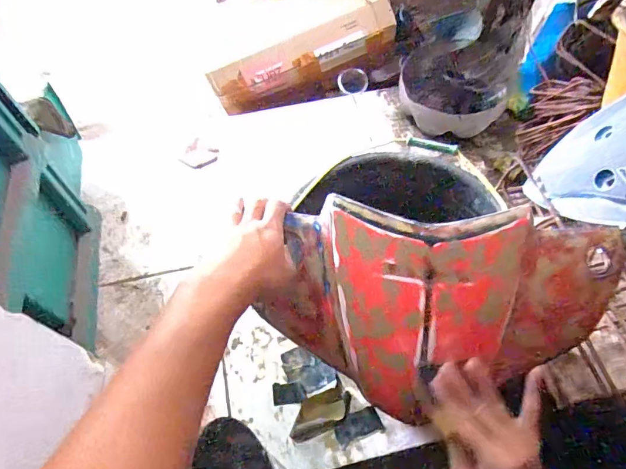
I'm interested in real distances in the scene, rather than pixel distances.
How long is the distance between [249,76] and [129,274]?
515mm

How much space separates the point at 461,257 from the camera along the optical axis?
393 millimetres

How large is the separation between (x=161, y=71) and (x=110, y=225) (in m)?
0.40

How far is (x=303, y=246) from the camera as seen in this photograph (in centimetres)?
43.6

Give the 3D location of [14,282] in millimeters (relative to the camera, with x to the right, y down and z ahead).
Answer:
(-422, 68, 608)

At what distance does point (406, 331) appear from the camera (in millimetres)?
403

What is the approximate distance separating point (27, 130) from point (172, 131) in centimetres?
40.5

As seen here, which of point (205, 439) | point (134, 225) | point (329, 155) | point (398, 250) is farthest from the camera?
point (329, 155)

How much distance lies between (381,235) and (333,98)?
2.524 feet

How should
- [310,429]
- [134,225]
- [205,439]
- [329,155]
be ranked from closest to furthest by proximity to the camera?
[205,439] → [310,429] → [134,225] → [329,155]

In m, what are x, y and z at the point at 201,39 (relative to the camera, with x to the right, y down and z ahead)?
(-0.274, -0.478, 1.052)

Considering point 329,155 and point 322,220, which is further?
point 329,155

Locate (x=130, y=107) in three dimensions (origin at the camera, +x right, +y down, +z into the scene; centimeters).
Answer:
(-43.5, -30.2, 102.0)

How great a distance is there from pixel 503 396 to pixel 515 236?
15.1 centimetres

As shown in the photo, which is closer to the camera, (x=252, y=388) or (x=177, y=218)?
(x=252, y=388)

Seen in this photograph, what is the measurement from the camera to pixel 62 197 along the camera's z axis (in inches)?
30.17

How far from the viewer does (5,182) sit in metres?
0.62

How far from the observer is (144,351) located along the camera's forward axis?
0.861ft

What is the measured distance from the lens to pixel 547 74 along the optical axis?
0.87 m

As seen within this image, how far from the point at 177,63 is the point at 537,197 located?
2.819 feet

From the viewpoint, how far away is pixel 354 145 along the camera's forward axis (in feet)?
3.35

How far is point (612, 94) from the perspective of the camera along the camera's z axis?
2.444ft

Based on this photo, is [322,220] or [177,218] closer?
[322,220]
